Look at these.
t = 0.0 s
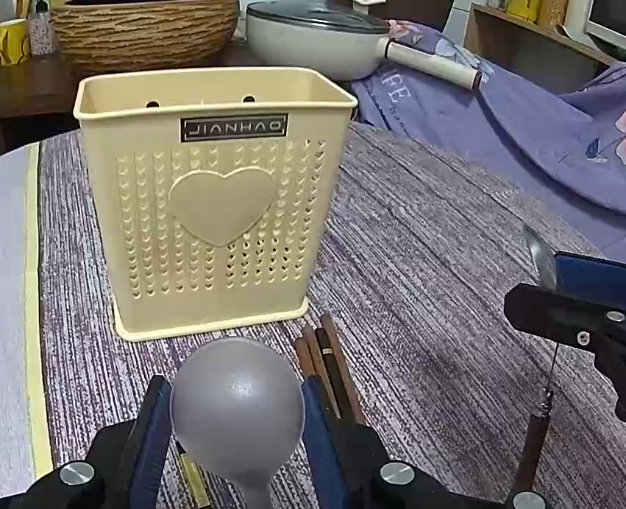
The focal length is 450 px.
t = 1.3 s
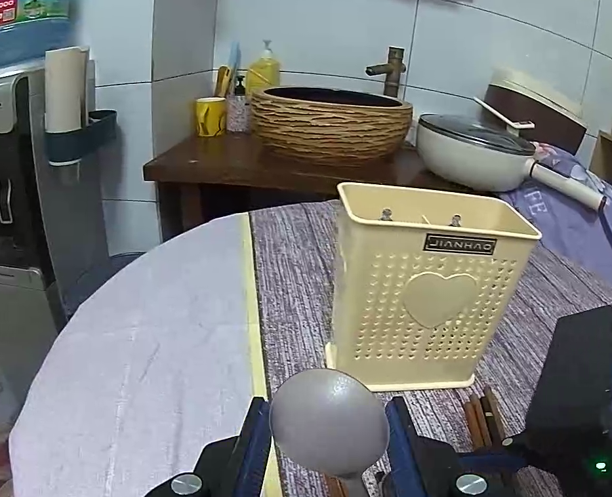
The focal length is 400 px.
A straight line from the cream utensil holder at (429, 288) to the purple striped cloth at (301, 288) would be 198 mm long.
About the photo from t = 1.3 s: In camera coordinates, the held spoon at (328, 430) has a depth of 108 mm.
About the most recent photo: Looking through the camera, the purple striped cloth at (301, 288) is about 445 mm away.
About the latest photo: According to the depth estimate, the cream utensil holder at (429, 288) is 270 mm from the camera.
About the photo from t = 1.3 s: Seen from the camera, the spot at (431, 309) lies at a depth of 279 mm.
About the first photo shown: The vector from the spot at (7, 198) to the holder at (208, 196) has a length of 285 mm.
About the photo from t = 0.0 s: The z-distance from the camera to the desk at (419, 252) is 405 mm.
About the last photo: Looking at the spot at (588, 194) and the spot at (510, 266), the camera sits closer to the spot at (510, 266).
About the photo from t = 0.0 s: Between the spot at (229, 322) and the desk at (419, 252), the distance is 193 mm.
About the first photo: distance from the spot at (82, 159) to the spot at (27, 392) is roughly 298 mm
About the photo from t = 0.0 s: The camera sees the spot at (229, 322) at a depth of 297 mm.
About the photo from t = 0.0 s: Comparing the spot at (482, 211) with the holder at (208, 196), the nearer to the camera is the holder at (208, 196).
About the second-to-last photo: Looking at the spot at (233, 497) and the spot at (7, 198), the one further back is the spot at (7, 198).
